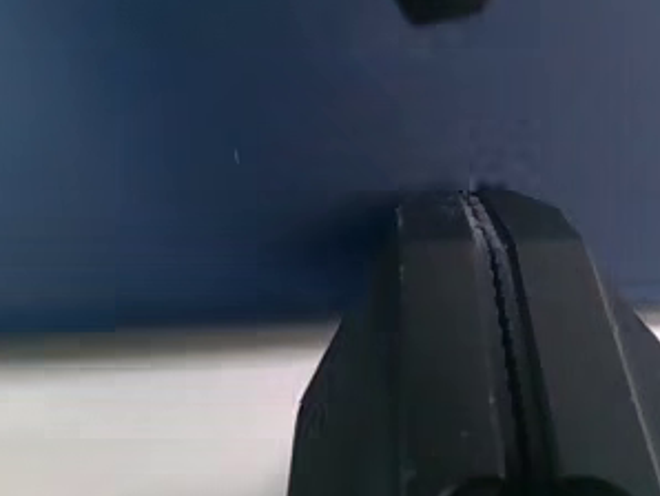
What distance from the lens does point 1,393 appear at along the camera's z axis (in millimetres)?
93

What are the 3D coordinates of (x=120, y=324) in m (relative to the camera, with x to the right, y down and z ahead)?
(-0.020, 0.007, 0.089)

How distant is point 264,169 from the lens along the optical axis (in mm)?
90

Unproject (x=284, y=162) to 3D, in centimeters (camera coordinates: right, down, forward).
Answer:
(-0.5, -0.9, 9.1)

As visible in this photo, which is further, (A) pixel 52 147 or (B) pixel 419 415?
(A) pixel 52 147

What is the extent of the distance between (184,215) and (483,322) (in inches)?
1.29

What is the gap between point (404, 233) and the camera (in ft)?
0.252

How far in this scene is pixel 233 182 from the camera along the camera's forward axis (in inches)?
3.48

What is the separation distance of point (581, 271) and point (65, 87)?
0.173ft

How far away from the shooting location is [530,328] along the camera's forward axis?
2.63 inches

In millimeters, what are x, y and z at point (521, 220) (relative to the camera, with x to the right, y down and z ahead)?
(17, -3, 78)

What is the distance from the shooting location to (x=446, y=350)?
0.066 meters

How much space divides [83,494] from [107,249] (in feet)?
0.093

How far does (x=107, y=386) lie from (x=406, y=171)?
1.58 inches

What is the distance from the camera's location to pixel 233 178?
0.290ft

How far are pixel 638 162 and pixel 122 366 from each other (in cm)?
7.7

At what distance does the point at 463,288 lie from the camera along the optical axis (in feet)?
0.234

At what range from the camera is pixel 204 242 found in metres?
0.086

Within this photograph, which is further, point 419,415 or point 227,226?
point 227,226

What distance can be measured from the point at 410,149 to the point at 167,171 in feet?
0.097

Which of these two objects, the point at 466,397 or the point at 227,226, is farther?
the point at 227,226
